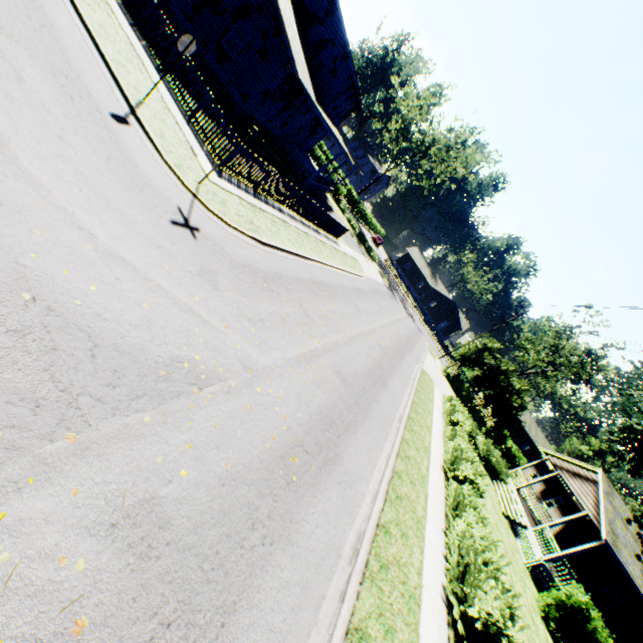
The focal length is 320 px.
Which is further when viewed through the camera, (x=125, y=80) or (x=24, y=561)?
(x=125, y=80)

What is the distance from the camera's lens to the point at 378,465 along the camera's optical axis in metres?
9.80

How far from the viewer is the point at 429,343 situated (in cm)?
4484

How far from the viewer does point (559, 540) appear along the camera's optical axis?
2503 cm

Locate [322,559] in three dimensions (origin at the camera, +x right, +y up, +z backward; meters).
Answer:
(0.01, -4.26, -5.77)

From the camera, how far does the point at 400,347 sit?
949 inches

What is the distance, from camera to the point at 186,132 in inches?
449

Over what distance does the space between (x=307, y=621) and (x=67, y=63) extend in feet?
41.0

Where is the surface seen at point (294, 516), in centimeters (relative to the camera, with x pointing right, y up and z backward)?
(-48, -351, -577)

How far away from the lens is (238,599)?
416 centimetres

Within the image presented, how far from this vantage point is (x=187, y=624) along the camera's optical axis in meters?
3.55

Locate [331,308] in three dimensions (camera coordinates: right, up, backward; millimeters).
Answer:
(434, 571, -14609)

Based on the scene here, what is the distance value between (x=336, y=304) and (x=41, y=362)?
1264 cm

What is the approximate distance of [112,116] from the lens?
8.05 metres

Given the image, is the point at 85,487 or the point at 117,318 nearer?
the point at 85,487

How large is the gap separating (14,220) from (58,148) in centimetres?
236

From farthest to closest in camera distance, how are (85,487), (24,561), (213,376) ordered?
1. (213,376)
2. (85,487)
3. (24,561)

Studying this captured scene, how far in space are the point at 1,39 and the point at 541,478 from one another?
113ft

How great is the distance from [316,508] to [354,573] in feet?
4.39

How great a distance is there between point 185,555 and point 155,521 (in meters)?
0.56

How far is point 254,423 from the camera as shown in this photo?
6215 mm

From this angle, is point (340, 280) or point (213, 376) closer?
point (213, 376)

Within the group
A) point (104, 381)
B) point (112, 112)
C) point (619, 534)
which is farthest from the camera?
point (619, 534)
